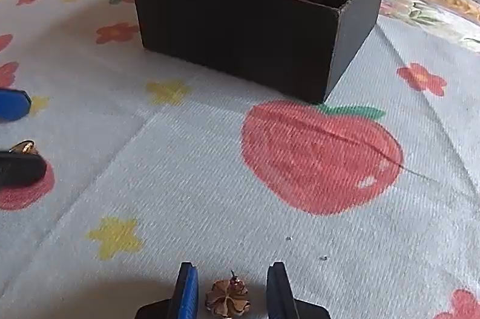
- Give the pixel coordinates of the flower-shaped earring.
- 228,299
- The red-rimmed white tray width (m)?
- I don't see a red-rimmed white tray.
